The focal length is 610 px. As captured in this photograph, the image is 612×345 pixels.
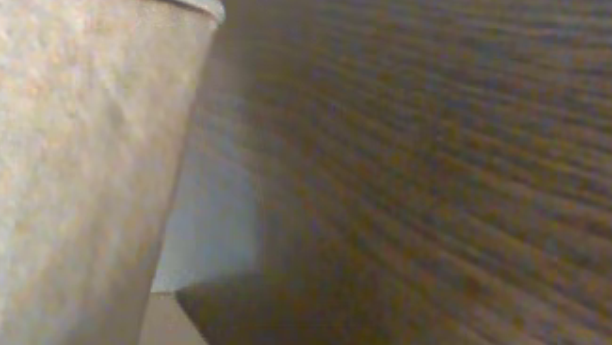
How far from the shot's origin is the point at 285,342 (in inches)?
8.28

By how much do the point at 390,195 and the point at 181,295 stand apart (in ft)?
0.492

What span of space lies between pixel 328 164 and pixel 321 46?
38mm

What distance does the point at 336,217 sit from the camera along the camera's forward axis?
0.190 metres

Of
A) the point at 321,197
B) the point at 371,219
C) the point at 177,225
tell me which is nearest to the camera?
the point at 371,219

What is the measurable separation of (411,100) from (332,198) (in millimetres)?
42

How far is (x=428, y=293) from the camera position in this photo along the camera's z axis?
0.158 meters

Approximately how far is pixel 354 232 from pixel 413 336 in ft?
0.112

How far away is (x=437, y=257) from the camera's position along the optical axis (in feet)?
0.512

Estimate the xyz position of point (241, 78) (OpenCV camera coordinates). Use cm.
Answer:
(-2.6, -3.7, 24.2)

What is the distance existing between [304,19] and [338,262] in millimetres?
81

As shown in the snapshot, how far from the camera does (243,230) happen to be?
23.7 cm

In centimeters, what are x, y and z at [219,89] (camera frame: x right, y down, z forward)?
(-3.7, -3.5, 25.8)

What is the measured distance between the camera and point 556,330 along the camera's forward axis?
0.130 meters

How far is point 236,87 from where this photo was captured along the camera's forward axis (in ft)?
0.804

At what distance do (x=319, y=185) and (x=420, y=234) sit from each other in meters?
0.046

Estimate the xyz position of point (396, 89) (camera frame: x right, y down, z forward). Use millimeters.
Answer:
(23, -22, 170)

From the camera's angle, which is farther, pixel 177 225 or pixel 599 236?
pixel 177 225

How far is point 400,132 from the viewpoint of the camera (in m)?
0.168

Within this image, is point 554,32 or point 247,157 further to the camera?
point 247,157

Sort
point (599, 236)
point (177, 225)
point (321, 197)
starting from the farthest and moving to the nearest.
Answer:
point (177, 225)
point (321, 197)
point (599, 236)

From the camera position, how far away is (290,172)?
212mm

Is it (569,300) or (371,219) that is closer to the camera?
(569,300)
